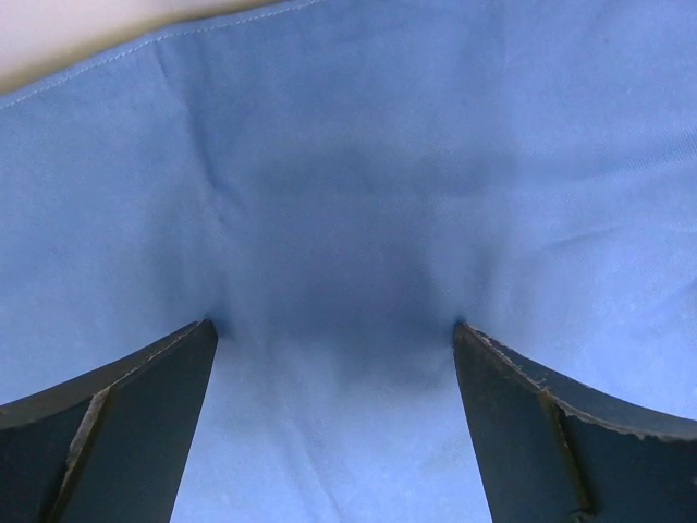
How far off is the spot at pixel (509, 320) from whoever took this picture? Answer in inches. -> About 5.8 in.
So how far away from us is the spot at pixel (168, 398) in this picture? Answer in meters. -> Its depth is about 0.111 m.
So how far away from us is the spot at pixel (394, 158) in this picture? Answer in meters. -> I'd estimate 0.135 m.
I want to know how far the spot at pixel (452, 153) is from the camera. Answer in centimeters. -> Its depth is about 13.4 cm.
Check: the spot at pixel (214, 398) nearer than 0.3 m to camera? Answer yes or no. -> Yes
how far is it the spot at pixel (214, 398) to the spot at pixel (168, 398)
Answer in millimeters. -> It comes to 50 mm.
